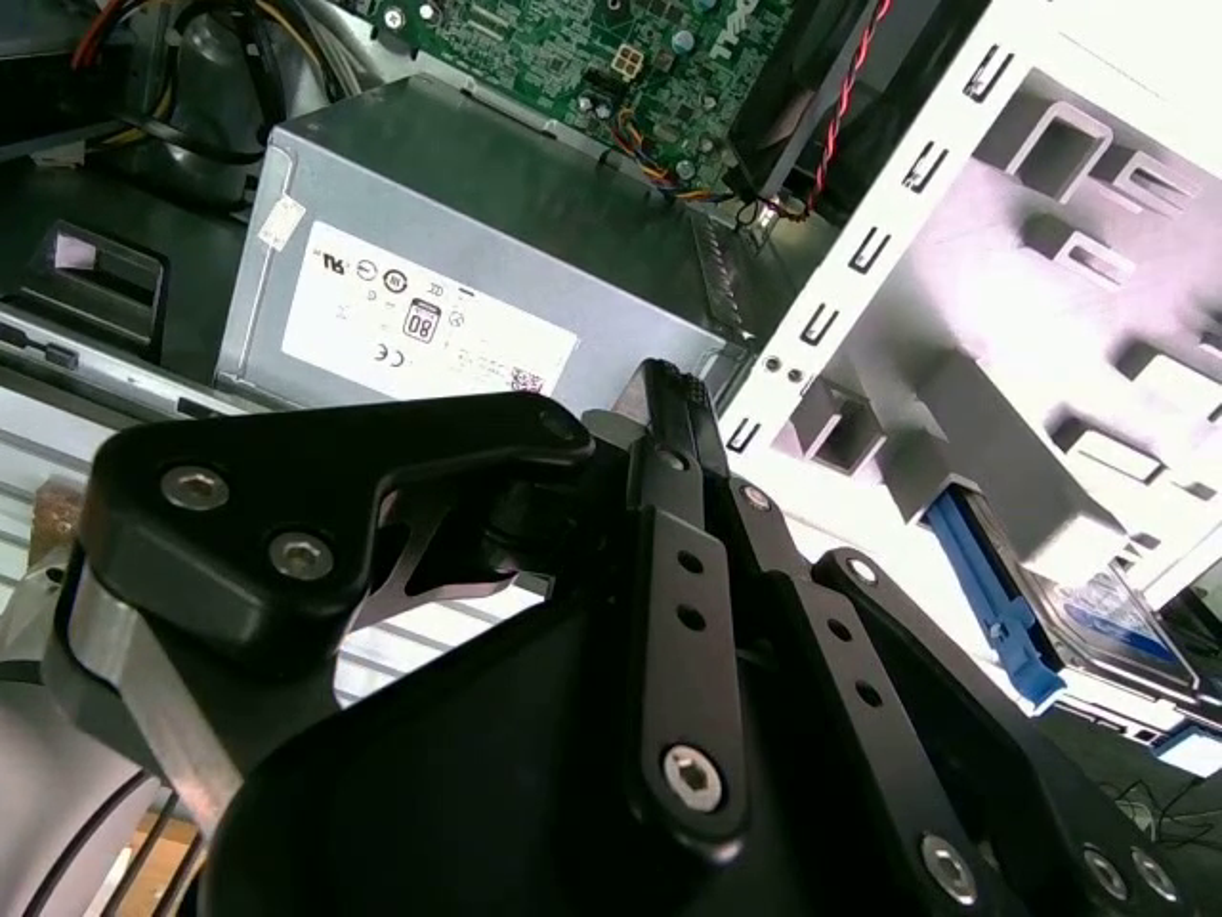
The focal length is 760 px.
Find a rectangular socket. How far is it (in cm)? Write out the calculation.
Location: (1041, 142)
Edges: (1023, 182), (1068, 104)
Apparent span = √((1068 − 1023)² + (182 − 104)²) = 90 px
Real span ≈ 3.7 cm
Distance from the camera = focal length × real span ÷ apparent span = 760 × 3.7 ÷ 90 = 31.2 cm
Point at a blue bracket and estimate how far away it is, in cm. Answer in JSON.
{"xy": [1003, 616], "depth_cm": 31.0}
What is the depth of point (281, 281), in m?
0.21
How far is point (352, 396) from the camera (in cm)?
22.8
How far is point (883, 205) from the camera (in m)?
0.18
